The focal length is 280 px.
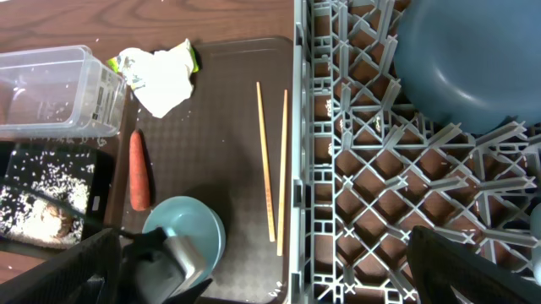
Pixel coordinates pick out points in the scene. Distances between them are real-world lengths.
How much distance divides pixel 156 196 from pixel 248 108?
20.3cm

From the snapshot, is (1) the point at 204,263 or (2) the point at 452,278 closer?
(2) the point at 452,278

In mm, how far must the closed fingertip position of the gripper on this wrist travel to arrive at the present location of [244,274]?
319

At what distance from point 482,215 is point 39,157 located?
71.8cm

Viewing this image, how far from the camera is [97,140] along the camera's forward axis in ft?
1.620

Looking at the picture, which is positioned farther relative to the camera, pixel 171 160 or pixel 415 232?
pixel 171 160

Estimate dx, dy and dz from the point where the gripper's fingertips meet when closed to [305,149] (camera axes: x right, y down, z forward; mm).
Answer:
(46, -36, 236)

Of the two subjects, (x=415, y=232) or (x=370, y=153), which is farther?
(x=370, y=153)

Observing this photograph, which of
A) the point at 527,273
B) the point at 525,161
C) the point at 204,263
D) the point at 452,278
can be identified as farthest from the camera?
the point at 525,161

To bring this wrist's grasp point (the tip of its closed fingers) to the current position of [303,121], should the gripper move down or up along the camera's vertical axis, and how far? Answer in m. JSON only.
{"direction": "up", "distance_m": 0.071}

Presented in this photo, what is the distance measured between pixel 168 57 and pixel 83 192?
280mm

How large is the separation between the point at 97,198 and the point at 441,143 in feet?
1.649

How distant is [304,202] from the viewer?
316mm

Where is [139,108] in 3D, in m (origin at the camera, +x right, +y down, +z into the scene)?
(-0.228, -0.074, 0.483)

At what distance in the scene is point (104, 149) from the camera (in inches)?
19.12

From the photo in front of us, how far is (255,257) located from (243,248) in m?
0.022

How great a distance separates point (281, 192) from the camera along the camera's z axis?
384mm

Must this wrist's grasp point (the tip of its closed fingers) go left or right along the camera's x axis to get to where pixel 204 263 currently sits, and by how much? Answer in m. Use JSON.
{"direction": "left", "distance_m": 0.059}

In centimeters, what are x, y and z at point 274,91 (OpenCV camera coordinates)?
(1.0, -9.1, 42.3)

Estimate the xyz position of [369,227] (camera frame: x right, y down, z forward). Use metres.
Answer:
(0.131, 0.099, 0.351)

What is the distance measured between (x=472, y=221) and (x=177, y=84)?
1.473ft

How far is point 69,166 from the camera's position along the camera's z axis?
0.495 metres

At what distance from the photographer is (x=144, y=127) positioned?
18.59 inches

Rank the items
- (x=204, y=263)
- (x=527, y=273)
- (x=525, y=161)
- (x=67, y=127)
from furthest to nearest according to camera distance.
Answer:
(x=67, y=127), (x=525, y=161), (x=527, y=273), (x=204, y=263)

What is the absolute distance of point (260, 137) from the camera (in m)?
0.414

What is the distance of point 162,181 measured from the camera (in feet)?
1.449

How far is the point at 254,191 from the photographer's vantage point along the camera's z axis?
0.400m
